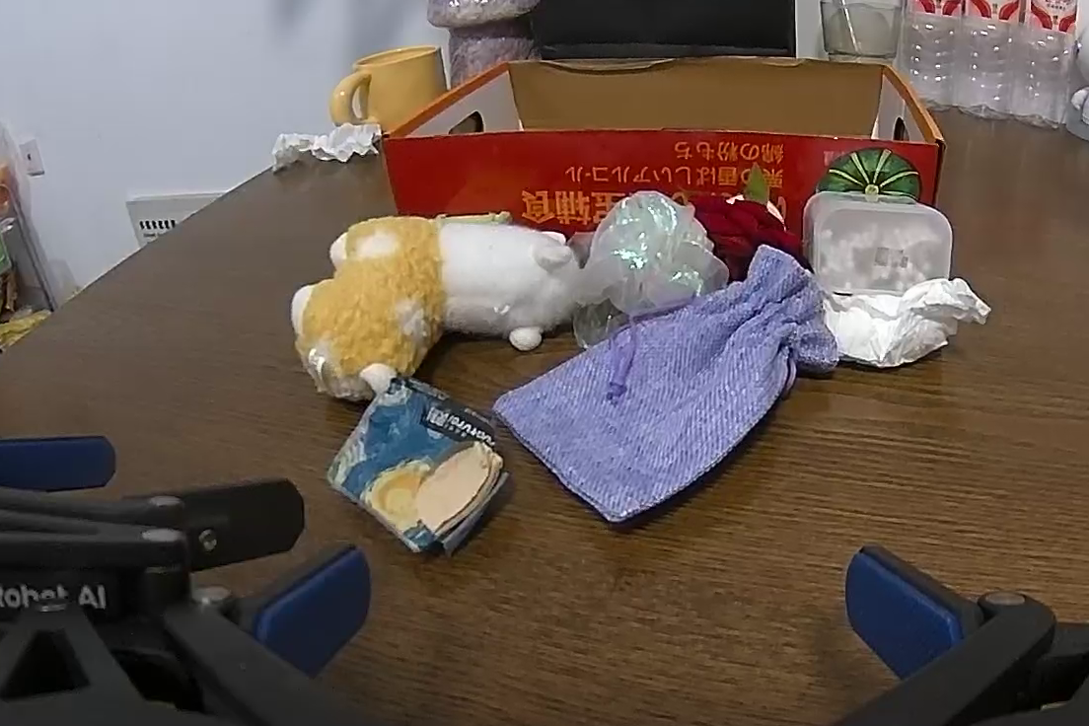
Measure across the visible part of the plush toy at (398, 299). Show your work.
Real size ≈ 12.4 cm
Edges: (295, 332), (569, 247)
Apparent size = √((569 - 295)² + (332 - 247)²) = 287 px
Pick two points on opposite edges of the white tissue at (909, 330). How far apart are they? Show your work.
Real size ≈ 3.0 cm
Edges: (904, 291), (914, 360)
Apparent size = √((914 - 904)² + (360 - 291)²) = 70 px
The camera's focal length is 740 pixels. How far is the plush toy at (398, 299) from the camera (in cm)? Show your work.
Distance = focal length × real size / apparent size = 740 × 12.4 / 287 = 32.0 cm
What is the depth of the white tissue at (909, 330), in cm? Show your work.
Distance = focal length × real size / apparent size = 740 × 3.0 / 70 = 31.7 cm
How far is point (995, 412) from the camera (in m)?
0.278
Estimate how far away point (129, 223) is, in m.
1.236
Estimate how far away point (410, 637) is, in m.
0.210
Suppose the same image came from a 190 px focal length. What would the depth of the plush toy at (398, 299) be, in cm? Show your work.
Distance = focal length × real size / apparent size = 190 × 12.4 / 287 = 8.2 cm
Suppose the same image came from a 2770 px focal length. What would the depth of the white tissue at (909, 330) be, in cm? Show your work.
Distance = focal length × real size / apparent size = 2770 × 3.0 / 70 = 118.7 cm
